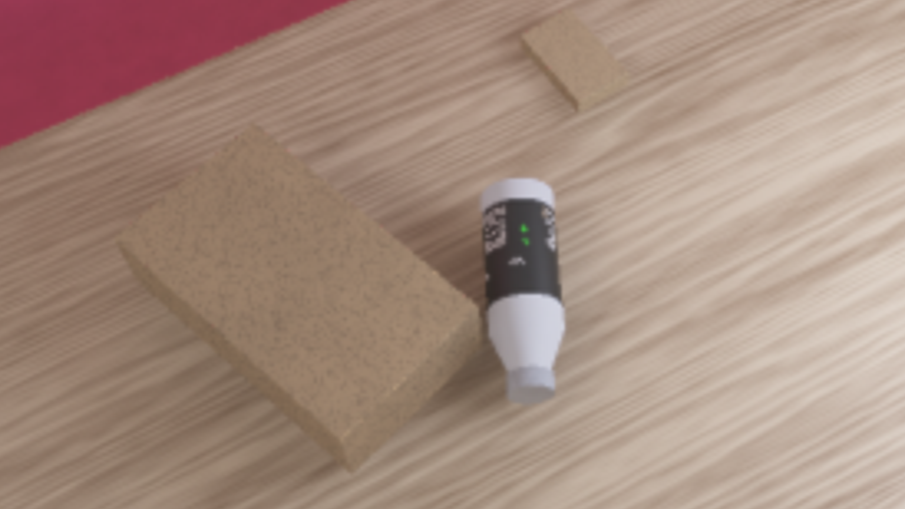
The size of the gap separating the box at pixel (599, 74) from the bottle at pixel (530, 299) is 3.3in.
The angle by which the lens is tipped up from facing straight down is 29 deg.
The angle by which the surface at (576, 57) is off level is 0 deg.
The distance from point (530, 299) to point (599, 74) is 8.1in.
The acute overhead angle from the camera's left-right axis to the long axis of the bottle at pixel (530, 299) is 88 deg.
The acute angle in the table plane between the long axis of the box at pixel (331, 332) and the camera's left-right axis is 44 deg.
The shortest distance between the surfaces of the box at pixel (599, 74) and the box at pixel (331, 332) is 7.0in.
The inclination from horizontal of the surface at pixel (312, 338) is 0 deg.
